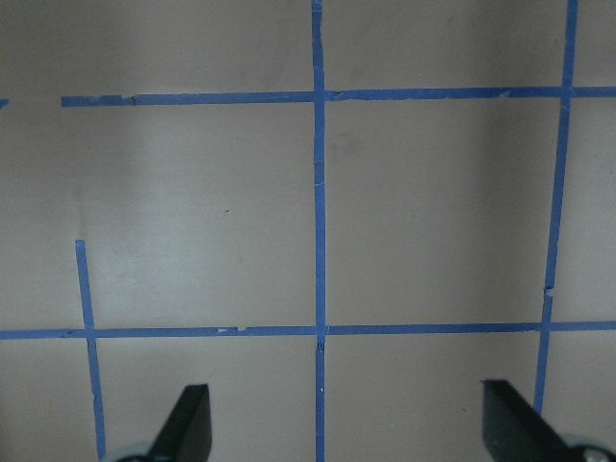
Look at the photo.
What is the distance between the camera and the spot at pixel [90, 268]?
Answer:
46.5 cm
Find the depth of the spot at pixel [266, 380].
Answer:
48.9 cm
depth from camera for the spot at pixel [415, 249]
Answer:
46.0 cm
